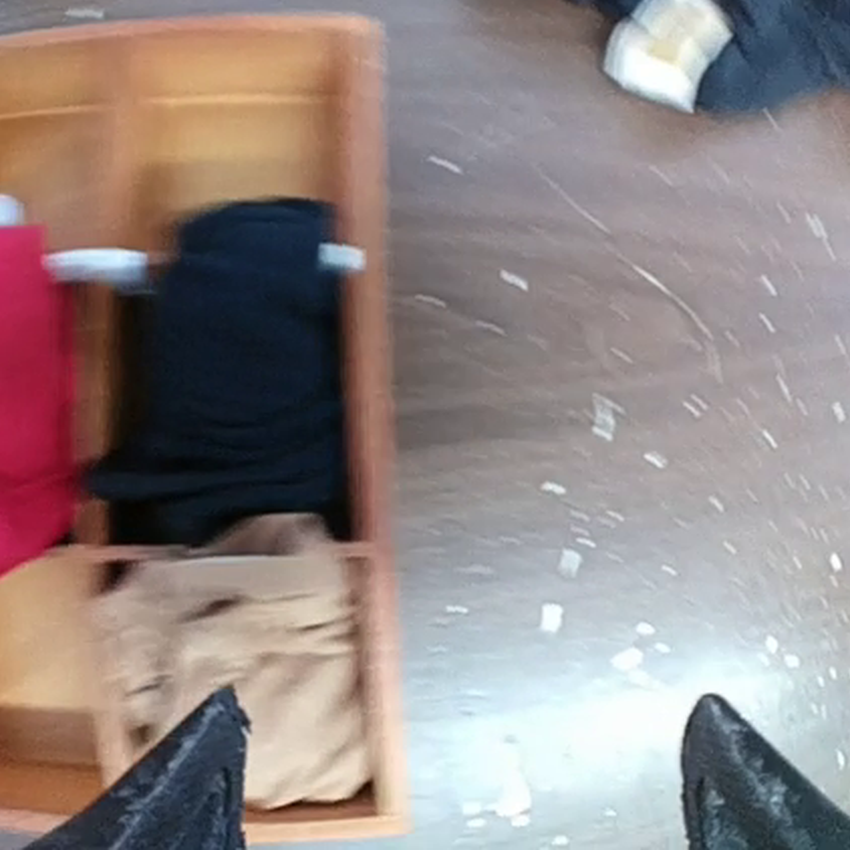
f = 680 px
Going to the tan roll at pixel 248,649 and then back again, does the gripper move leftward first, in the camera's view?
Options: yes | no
yes
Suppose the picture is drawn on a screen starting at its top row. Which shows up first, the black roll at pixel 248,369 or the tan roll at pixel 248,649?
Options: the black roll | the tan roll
the black roll
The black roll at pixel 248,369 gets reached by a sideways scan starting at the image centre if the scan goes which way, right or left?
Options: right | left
left
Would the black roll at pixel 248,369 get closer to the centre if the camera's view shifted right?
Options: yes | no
no
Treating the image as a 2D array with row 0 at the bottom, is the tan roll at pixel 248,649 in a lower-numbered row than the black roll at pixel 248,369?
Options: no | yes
yes
